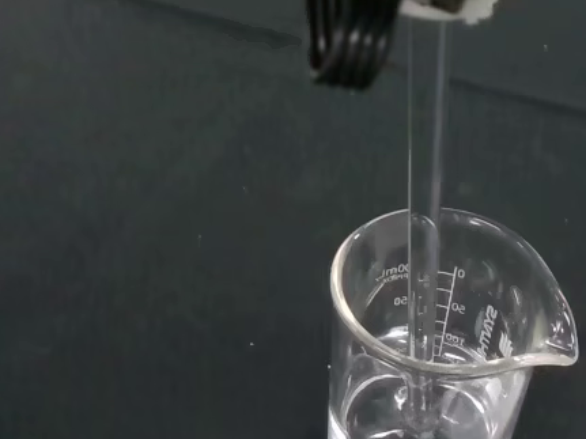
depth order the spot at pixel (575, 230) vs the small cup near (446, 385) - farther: spot at pixel (575, 230)
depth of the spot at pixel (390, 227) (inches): 10.7
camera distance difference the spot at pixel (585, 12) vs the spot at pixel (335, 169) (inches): 4.8
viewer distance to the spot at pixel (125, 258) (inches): 15.5
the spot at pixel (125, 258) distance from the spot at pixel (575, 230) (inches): 8.7
